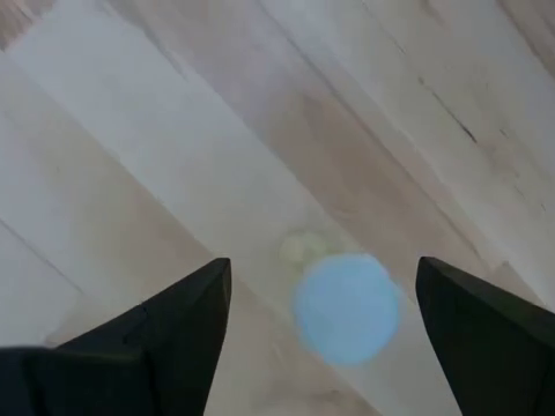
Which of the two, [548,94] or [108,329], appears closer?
[108,329]

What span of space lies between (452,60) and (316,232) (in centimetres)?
9.1

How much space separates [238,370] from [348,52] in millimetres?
135

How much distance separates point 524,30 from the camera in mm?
155

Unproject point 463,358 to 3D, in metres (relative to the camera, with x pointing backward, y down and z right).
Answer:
(-0.081, 0.034, 0.041)

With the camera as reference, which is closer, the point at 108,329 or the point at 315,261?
the point at 108,329

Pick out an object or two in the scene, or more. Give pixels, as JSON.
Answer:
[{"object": "small round pale-blue-topped bottle", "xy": [347, 306]}]

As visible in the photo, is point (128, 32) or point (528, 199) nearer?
point (128, 32)

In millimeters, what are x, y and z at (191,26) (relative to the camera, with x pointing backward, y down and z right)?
(-140, -67, -32)

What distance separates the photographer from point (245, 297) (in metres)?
0.15

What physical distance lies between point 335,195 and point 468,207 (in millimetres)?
60

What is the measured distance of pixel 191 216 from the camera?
0.479 ft

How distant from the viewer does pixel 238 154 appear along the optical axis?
0.478ft

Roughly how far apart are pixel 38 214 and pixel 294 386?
0.12m

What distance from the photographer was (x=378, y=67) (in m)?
0.15

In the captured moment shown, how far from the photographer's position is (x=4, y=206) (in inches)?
5.43

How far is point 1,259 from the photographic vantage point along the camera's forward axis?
0.458ft

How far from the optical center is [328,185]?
15.1 centimetres
